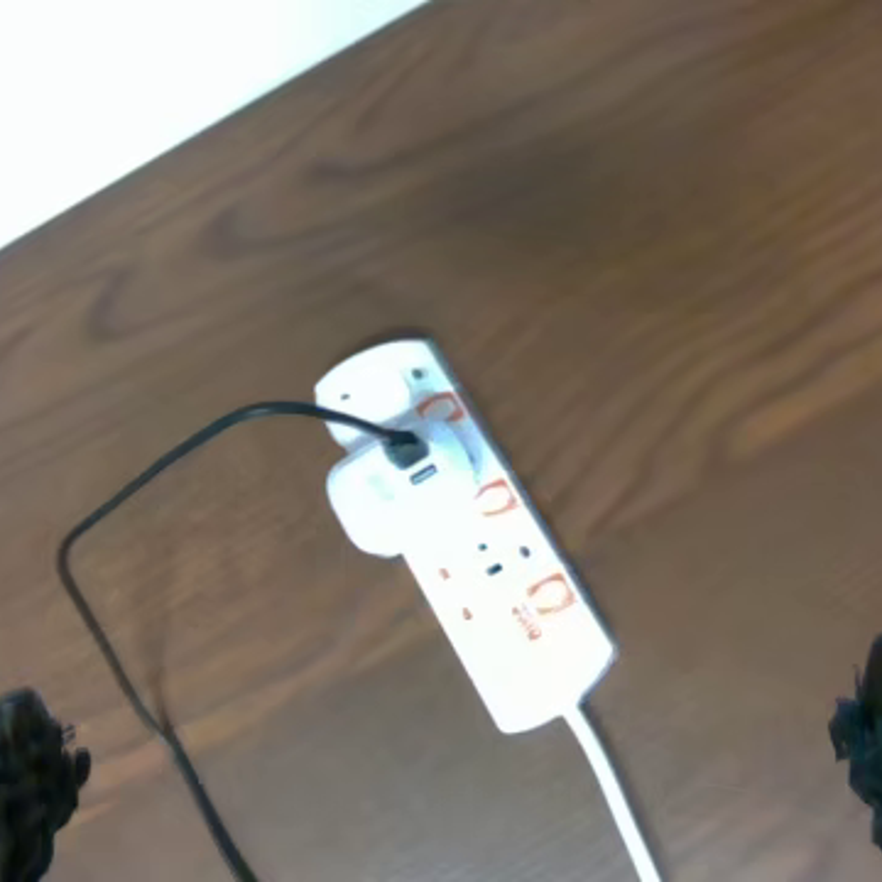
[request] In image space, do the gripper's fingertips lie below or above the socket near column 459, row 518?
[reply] Below
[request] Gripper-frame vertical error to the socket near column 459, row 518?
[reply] 5.1 in down
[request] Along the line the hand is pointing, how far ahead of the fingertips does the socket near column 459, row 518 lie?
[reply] Approximately 10.7 in
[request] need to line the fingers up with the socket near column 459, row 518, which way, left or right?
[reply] Right
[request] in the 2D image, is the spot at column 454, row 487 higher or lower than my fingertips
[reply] Higher
